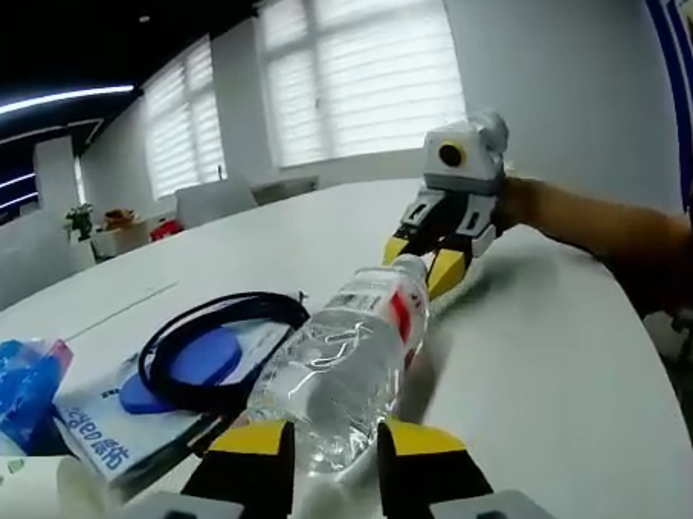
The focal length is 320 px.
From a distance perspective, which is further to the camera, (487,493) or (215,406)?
(215,406)

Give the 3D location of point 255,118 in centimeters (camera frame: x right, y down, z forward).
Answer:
(-82.2, -128.8, 267.3)

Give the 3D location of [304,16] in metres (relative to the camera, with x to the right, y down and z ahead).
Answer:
(-0.354, -2.065, 2.160)

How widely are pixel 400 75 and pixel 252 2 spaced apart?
5.698 ft

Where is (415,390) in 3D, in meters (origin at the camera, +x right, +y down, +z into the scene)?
(0.040, 0.075, 0.173)

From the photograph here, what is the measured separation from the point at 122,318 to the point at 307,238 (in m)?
0.346

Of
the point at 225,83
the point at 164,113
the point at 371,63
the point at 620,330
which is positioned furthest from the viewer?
the point at 164,113

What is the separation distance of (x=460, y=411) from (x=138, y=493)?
175 millimetres

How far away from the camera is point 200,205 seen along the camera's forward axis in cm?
166.2

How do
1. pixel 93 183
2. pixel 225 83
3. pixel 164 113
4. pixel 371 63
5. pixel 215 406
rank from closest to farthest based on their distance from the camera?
pixel 215 406 < pixel 371 63 < pixel 225 83 < pixel 164 113 < pixel 93 183

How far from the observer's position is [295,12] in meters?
2.179

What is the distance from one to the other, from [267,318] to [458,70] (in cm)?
217.8

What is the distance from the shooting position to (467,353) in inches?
7.78

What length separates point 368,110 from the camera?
2.233 meters

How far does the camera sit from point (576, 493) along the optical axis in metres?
0.081

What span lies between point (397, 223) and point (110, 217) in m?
3.039

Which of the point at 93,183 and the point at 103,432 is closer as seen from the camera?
the point at 103,432

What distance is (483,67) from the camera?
171.0 centimetres

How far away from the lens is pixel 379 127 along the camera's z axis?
2241 millimetres

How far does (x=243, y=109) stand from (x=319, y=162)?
98.4cm

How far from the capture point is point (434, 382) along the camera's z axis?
177mm

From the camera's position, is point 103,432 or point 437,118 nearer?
point 103,432

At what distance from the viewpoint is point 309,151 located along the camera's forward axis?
2.576m
